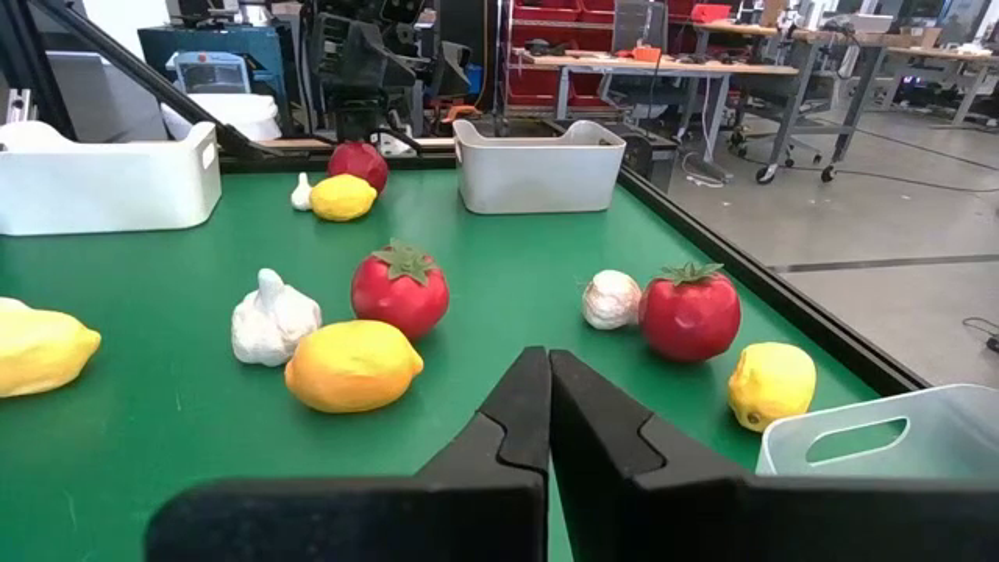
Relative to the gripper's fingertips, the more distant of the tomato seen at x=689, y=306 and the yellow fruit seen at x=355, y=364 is the tomato.
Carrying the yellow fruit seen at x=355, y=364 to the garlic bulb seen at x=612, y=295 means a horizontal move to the right in the frame.
